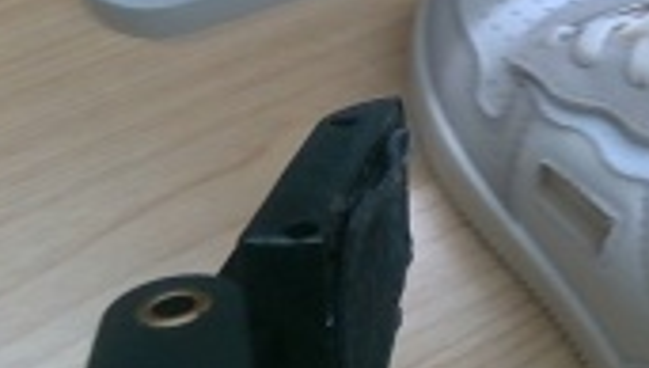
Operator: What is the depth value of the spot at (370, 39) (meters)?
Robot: 0.245m.
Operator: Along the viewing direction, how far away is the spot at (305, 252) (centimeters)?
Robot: 7.6cm.
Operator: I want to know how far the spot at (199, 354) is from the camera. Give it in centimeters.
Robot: 6.8cm.
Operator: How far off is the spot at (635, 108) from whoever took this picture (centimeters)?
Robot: 15.9cm.
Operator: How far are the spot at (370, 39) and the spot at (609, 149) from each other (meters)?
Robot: 0.101m.
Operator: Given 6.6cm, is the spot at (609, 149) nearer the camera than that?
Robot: Nope.
